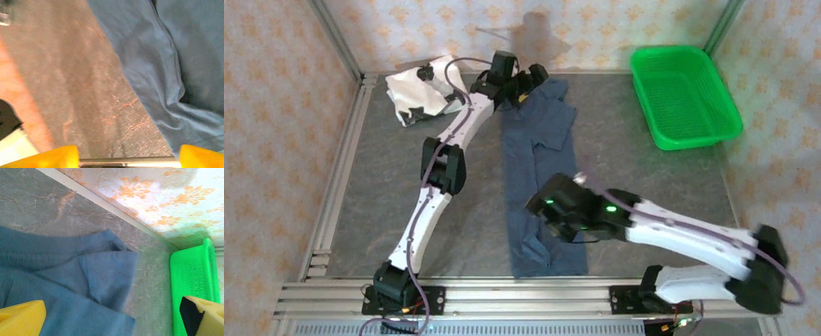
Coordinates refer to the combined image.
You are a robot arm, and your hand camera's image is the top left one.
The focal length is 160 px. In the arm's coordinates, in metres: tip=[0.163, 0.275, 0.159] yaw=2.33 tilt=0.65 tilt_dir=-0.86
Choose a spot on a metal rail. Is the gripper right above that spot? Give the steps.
Metal rail: pixel (130, 159)
Going straight down, the gripper lands at: (197, 83)
Error right in the image ≈ -0.103 m
Error up in the image ≈ -0.197 m
Image right, in the arm's axes = (cos(yaw), sin(yaw)) = (cos(2.33), sin(2.33)) = (-0.688, 0.725)
Image up, in the arm's axes = (-sin(yaw), cos(yaw)) = (-0.725, -0.688)
Move = error right × image right + error up × image up = -0.103 × (-0.688, 0.725) + (-0.197) × (-0.725, -0.688) = (0.214, 0.061) m
New position = tip + move = (0.163, 0.275) + (0.214, 0.061) = (0.377, 0.336) m
Length of the move = √(0.214² + 0.061²) = 0.223 m
Lined up (within 0.02 m)? 0.223 ≥ 0.02, so no
